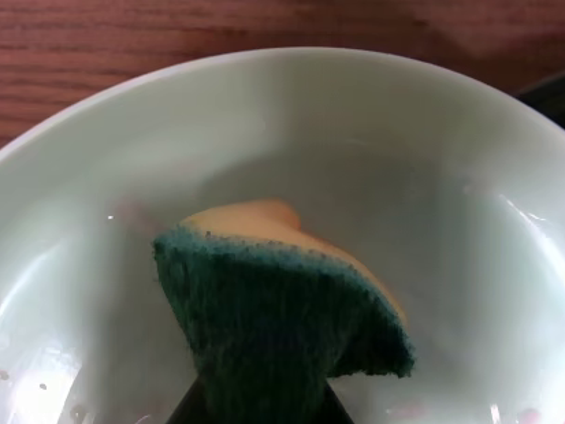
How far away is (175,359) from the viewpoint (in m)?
0.116

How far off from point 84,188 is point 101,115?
1.9 centimetres

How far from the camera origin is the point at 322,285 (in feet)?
0.213

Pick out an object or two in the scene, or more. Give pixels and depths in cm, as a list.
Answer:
- light blue plate [54,276]: 11.4 cm
- sponge [283,316]: 6.4 cm

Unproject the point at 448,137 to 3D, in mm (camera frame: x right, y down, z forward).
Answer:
(39, -18, 107)

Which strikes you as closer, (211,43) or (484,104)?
(484,104)

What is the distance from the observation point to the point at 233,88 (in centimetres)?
10.8

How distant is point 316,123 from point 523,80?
0.069 meters

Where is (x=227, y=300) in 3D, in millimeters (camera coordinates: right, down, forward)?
(-8, 12, 62)

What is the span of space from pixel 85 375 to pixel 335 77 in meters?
0.099

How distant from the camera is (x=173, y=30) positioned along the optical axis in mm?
136

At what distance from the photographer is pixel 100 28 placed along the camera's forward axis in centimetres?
13.6

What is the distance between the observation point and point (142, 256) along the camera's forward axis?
0.382 feet

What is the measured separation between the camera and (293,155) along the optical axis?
11.6cm

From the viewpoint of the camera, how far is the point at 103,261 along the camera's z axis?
4.56 inches

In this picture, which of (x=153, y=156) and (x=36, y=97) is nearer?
(x=153, y=156)

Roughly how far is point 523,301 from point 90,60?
14.0 centimetres
